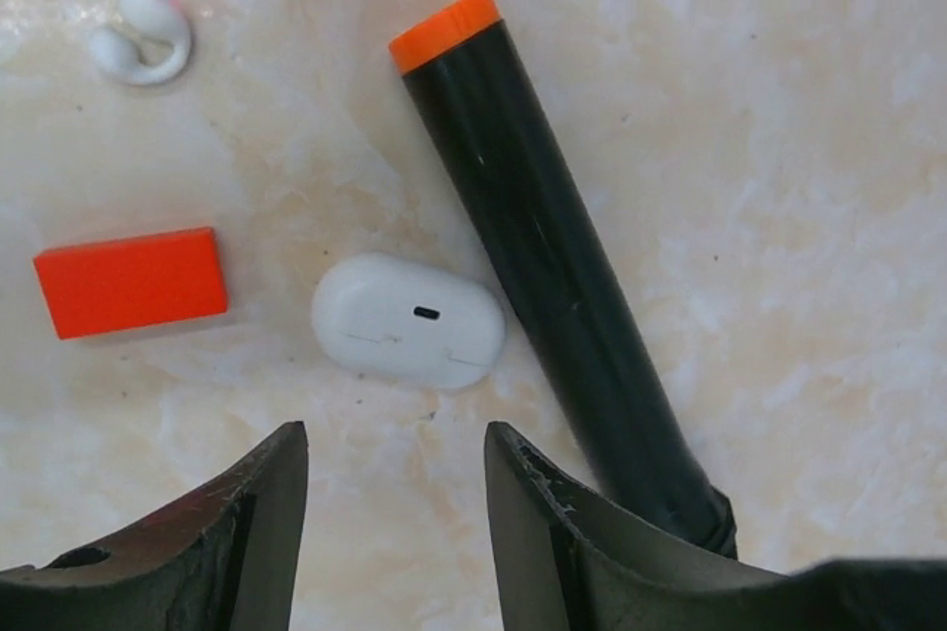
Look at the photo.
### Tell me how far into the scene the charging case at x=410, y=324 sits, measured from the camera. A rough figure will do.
8 inches

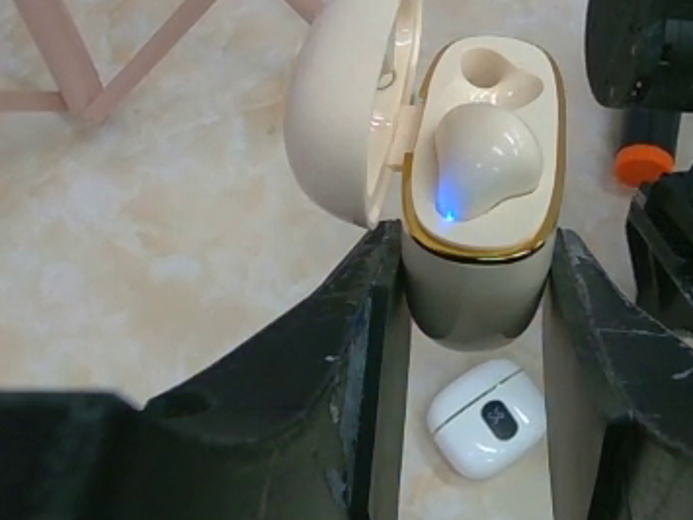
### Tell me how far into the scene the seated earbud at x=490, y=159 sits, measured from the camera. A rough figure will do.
4 inches

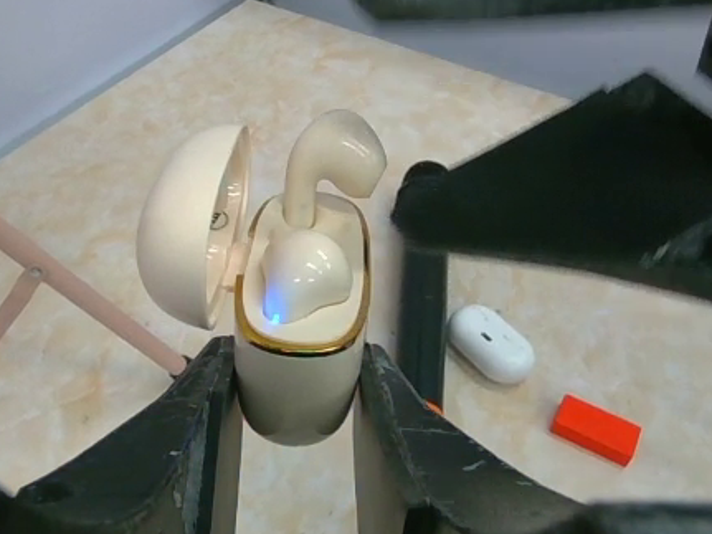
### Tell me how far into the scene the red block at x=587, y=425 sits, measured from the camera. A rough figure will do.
18 inches

